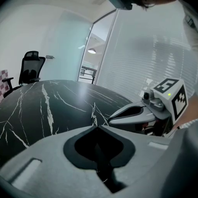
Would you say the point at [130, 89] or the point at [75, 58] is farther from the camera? The point at [75, 58].
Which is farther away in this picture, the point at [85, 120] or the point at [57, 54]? The point at [57, 54].
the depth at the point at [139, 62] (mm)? 454 millimetres.
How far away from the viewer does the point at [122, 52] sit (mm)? 566 millimetres.
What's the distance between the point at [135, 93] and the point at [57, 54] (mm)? 1737 millimetres.
